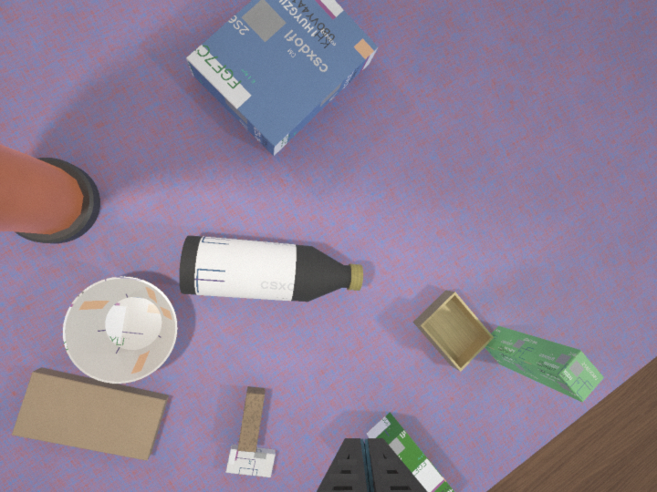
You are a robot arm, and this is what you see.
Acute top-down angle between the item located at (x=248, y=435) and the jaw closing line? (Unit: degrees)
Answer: around 81 deg
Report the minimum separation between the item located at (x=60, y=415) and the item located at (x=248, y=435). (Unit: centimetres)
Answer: around 8.4 centimeters
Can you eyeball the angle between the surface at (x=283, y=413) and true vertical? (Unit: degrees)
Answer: around 90 deg
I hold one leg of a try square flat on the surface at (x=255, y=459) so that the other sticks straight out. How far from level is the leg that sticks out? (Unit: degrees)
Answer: around 90 deg
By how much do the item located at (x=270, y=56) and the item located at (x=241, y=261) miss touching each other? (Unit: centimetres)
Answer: around 10.4 centimeters
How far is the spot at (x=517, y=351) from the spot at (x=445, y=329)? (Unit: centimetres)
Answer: around 8.5 centimeters
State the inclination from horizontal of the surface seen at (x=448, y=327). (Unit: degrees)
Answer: around 0 deg
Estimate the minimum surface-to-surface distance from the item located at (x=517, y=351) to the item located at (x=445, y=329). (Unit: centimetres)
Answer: around 0.8 centimeters
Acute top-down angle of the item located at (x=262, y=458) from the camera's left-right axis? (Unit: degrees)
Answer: around 12 deg
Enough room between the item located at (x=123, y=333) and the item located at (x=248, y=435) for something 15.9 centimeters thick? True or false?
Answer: false
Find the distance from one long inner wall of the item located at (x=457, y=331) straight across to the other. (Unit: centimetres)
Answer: around 5.4 centimeters
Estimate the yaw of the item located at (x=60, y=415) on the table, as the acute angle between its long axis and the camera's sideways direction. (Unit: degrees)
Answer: around 16 deg
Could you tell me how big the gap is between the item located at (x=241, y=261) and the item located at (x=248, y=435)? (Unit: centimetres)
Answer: around 10.5 centimeters
